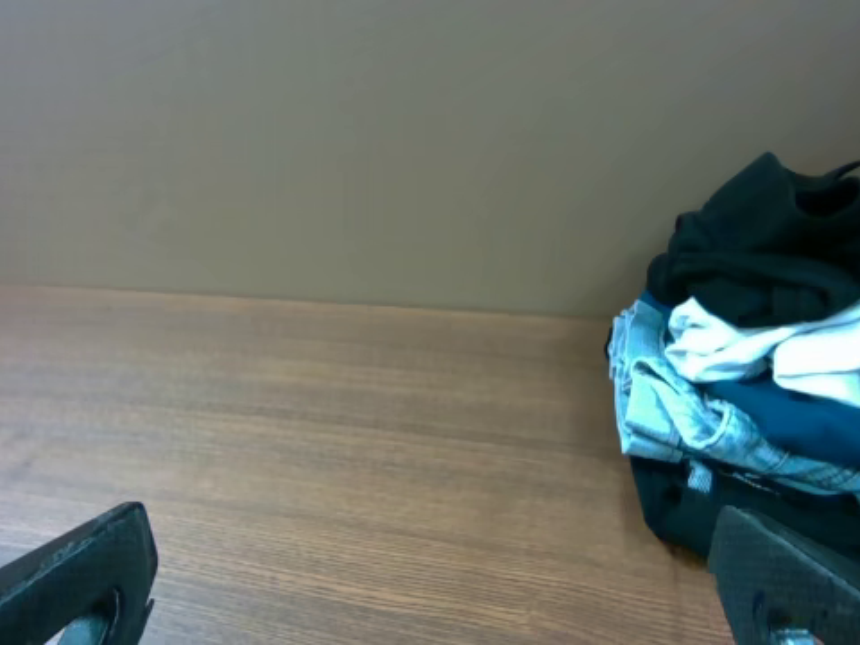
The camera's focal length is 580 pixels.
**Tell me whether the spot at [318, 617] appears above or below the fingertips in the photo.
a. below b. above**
a

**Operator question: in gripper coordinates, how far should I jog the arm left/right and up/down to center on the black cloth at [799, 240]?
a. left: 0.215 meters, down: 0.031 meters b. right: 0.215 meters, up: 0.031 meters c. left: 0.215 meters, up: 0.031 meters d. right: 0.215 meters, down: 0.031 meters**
d

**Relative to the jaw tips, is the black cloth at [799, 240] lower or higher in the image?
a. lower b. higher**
b

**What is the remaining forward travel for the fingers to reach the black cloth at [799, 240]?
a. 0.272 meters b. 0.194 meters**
a

